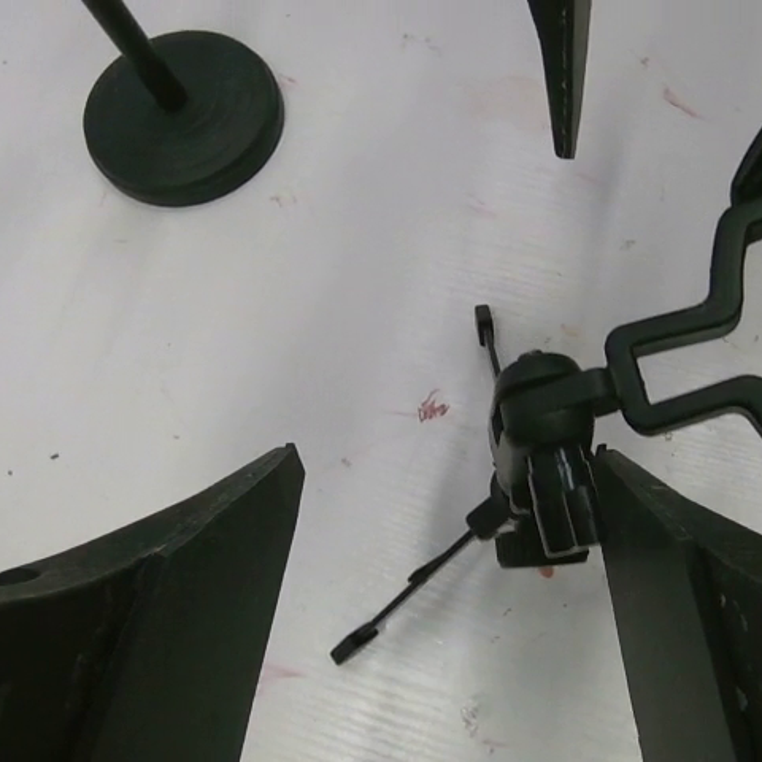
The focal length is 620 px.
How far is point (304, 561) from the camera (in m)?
0.296
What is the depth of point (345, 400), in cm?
31.8
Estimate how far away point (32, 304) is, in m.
0.341
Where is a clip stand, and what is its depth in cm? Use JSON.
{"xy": [184, 118], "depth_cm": 35.0}
